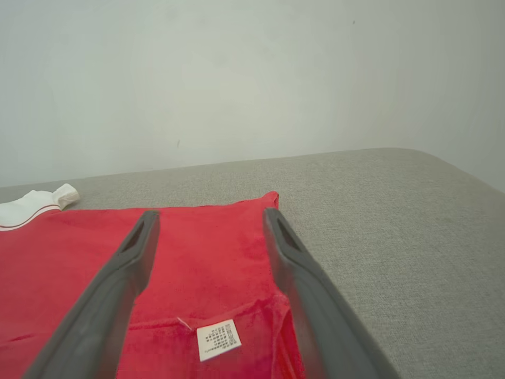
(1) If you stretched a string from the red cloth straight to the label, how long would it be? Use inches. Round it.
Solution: about 7 in
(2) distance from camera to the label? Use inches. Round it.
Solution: about 7 in
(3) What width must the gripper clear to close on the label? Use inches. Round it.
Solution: about 1 in
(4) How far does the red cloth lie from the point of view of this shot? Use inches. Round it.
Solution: about 9 in
